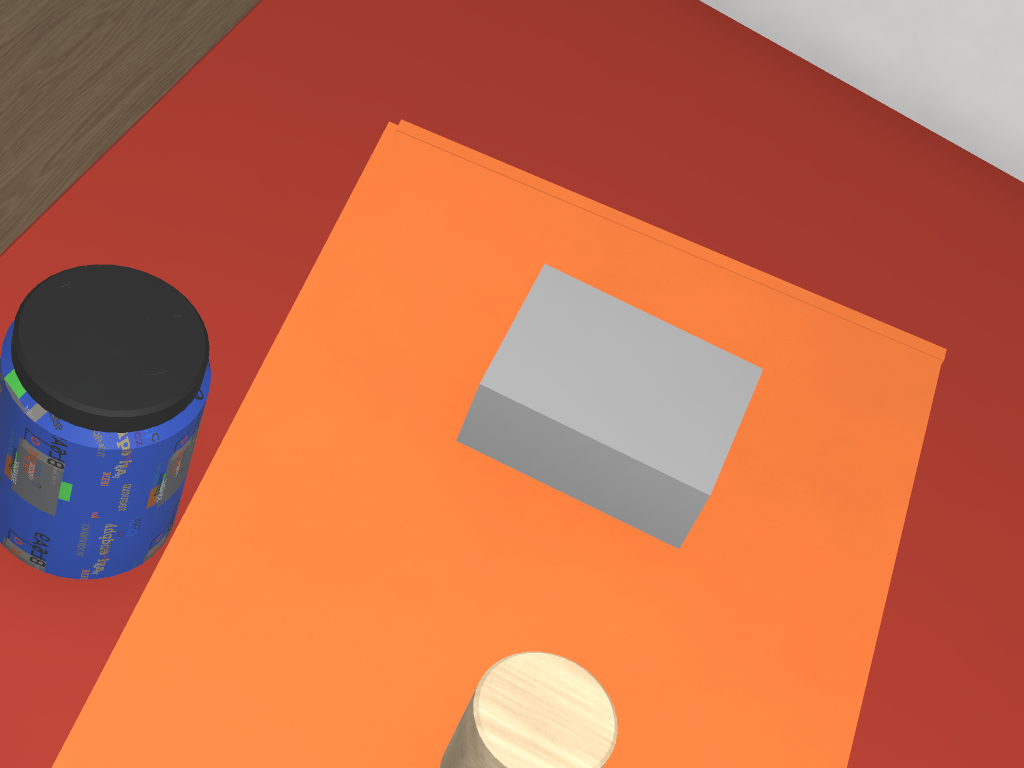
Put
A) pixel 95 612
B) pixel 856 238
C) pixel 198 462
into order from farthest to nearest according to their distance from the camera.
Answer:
pixel 856 238
pixel 198 462
pixel 95 612

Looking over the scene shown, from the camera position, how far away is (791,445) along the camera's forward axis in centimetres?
73.2

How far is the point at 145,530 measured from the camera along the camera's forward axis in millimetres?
1004

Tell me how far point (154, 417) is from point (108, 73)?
5.055 ft

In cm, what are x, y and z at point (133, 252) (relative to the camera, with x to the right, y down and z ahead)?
(-19.4, -6.7, 114.8)

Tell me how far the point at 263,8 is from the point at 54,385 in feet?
1.378

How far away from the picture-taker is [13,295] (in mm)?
1111

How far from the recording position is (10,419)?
3.122 feet

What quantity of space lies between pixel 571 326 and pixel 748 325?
0.087 meters

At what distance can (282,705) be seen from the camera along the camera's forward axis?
0.623 m

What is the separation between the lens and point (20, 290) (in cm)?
111.4

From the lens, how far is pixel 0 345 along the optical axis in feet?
3.576

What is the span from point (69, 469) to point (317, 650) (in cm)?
34.2

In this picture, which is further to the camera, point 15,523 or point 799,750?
point 15,523

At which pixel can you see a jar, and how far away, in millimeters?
[98,419], 928 millimeters

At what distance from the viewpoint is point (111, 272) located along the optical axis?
3.185 feet

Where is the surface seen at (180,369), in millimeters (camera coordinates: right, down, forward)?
(-140, -6, 949)

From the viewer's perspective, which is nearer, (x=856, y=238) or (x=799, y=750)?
(x=799, y=750)
